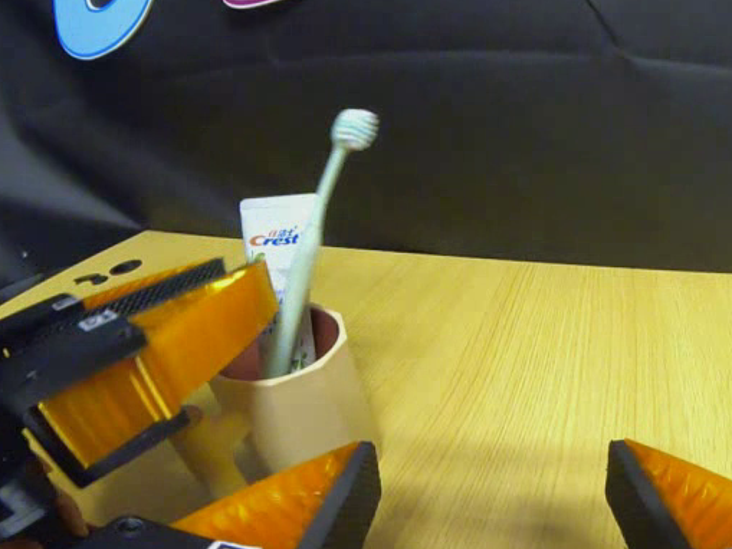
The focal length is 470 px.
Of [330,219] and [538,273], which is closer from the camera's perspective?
[538,273]

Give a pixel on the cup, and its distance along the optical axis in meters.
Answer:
(292, 403), 0.197 meters

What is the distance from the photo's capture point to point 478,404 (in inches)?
11.32

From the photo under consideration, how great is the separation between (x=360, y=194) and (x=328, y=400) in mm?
358

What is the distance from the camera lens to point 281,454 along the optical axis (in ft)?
0.678

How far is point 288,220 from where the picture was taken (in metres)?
0.249

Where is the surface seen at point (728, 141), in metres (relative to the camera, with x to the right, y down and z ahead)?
(0.312, -0.133, 0.301)

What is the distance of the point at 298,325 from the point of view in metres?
0.244

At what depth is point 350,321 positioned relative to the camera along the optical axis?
1.402 ft

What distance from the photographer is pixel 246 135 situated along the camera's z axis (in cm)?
53.0

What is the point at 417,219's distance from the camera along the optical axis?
517 millimetres

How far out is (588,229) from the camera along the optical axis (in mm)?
427

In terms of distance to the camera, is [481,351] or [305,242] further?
[481,351]

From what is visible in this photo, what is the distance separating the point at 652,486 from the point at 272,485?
0.106 meters

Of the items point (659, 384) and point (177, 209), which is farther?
point (177, 209)

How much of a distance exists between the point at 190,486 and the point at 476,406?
0.200 meters

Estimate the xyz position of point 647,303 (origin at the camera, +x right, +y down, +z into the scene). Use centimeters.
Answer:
(24.2, 3.3, 35.0)

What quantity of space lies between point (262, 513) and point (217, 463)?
0.103 meters
